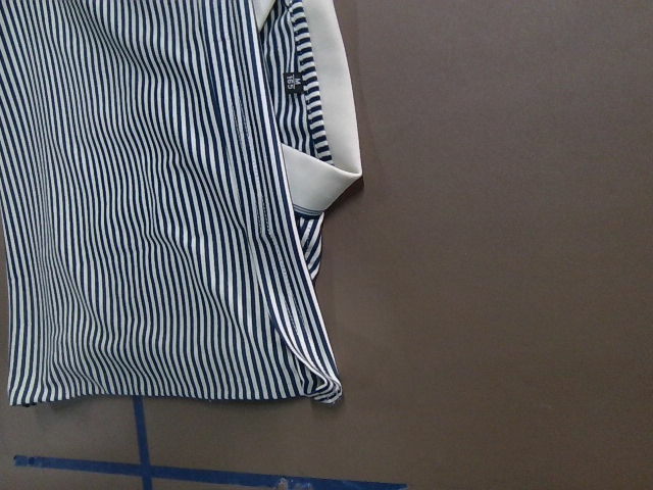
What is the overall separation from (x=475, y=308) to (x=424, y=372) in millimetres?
52

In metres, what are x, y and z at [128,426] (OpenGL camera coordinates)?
(-0.166, -0.152, -0.391)

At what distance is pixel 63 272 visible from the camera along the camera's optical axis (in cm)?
40.6

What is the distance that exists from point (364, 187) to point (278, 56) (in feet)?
0.363

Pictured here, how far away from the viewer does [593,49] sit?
26.6 centimetres

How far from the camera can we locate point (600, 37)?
0.869 ft

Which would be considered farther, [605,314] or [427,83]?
[427,83]

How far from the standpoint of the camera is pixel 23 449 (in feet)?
1.429

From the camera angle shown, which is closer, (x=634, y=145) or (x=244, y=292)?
(x=634, y=145)

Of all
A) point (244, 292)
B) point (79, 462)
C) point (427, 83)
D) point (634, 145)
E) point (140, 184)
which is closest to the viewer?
point (634, 145)

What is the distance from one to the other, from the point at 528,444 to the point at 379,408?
9.2 centimetres

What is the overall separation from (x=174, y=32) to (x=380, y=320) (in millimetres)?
261

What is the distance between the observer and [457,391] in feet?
0.969

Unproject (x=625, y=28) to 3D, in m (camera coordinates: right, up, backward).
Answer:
(0.165, 0.120, -0.260)

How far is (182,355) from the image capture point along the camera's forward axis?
36.1cm

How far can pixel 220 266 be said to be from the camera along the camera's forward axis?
0.349 m

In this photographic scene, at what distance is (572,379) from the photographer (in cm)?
27.3

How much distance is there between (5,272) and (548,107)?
1.522ft

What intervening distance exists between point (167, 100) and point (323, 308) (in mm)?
198

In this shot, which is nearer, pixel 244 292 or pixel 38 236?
pixel 244 292

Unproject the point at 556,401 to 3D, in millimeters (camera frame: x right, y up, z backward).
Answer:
(134, -93, -276)

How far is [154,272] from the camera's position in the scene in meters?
0.373

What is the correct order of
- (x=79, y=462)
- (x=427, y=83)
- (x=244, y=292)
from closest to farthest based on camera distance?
(x=427, y=83), (x=244, y=292), (x=79, y=462)
